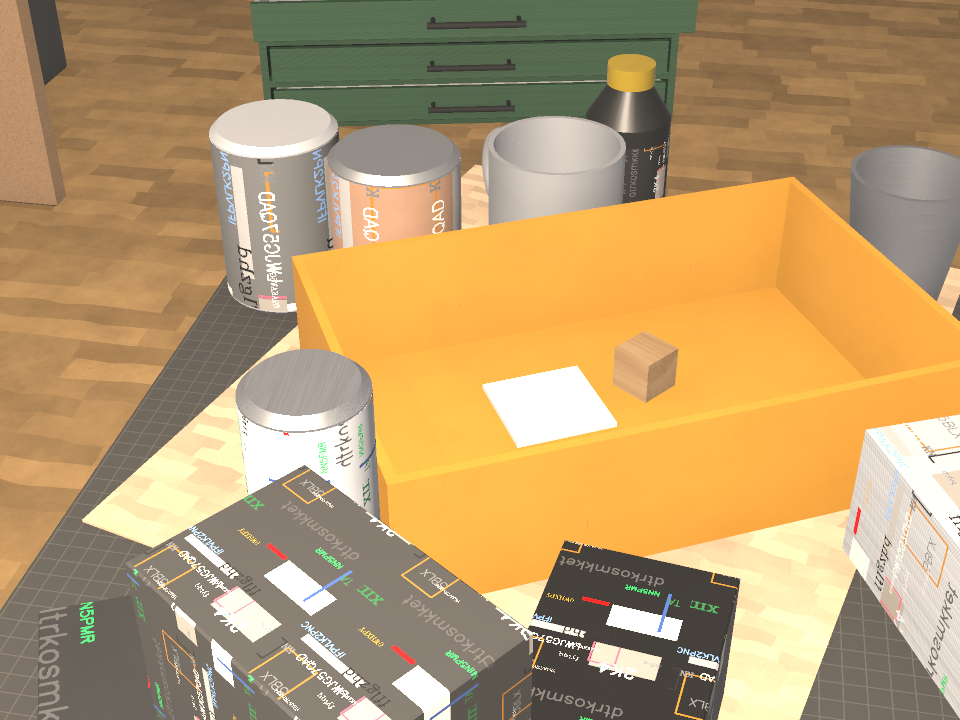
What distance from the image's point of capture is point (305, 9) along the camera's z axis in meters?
2.17

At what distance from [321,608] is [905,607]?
317 millimetres

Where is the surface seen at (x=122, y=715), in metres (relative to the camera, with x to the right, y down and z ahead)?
(-0.135, 0.134, 0.508)

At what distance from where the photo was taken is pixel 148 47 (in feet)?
9.40

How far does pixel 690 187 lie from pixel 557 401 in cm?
166.1

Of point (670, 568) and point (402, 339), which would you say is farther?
point (402, 339)

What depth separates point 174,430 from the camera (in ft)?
2.36

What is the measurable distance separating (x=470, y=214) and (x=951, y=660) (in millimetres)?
469

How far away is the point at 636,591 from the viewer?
0.52m

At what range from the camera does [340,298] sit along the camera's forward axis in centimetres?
73.7

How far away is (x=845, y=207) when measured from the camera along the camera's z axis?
226.4cm

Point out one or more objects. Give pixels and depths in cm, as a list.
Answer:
- cup (907, 221): 75.8 cm
- tile (548, 406): 72.3 cm

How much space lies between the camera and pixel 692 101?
2626 millimetres

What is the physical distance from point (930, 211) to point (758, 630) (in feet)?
0.94

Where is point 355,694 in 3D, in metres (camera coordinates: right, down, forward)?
(-0.032, 0.085, 0.343)

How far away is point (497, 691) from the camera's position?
361 mm

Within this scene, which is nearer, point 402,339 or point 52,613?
point 52,613

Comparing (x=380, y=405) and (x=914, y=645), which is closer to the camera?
(x=914, y=645)
